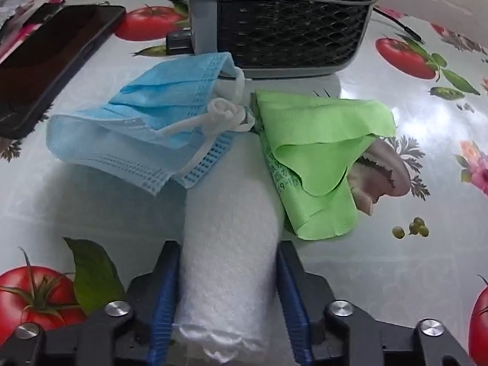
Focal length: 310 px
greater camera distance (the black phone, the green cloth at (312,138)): black phone
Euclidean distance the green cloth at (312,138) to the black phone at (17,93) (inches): 7
